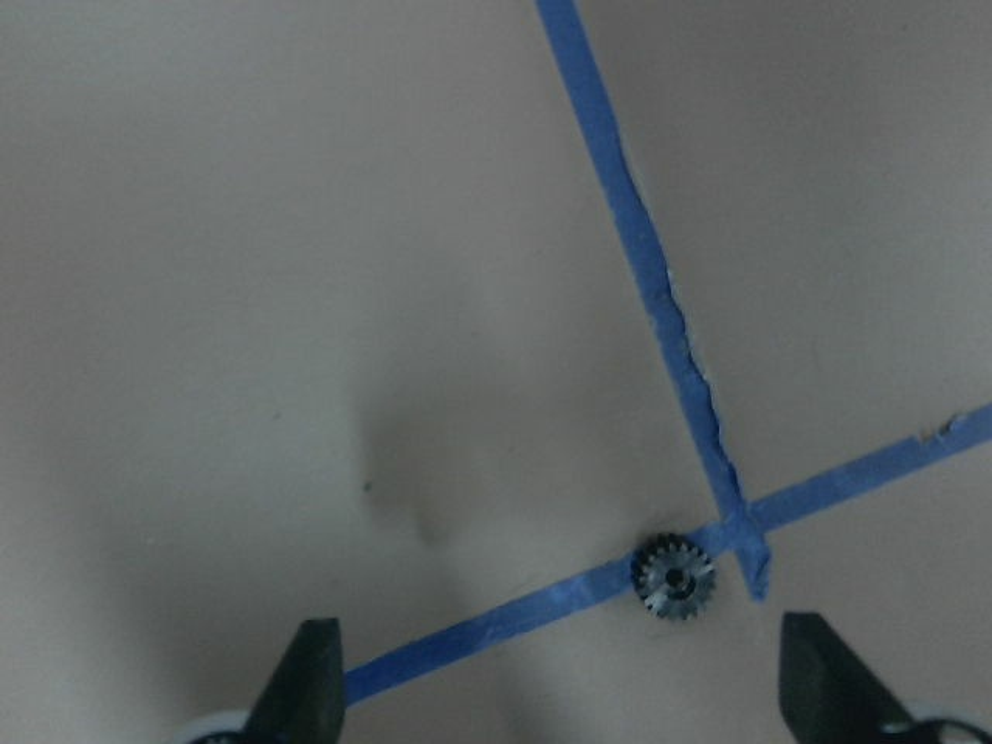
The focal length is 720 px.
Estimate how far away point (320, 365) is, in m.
0.19
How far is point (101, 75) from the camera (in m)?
0.19
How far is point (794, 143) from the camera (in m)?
0.19
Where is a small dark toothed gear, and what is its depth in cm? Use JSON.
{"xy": [673, 574], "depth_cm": 19.9}
